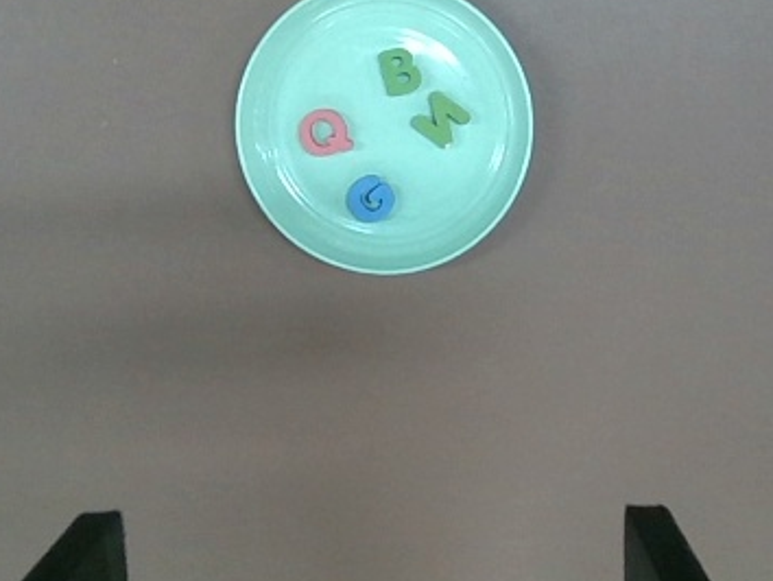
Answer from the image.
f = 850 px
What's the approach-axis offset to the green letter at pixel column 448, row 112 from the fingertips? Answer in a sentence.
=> Moving straight along its axis, the tool tip reaches the level of the green letter at pixel column 448, row 112 after 42.5 centimeters.
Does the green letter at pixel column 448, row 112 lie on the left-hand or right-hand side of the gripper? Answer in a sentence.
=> Relative to my fingers, the green letter at pixel column 448, row 112 is on my right.
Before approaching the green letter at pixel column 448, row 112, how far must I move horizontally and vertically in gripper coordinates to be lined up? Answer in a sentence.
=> The alignment correction needed for the green letter at pixel column 448, row 112 in the gripper's frame is 2.7 centimeters right and 8.1 centimeters up.
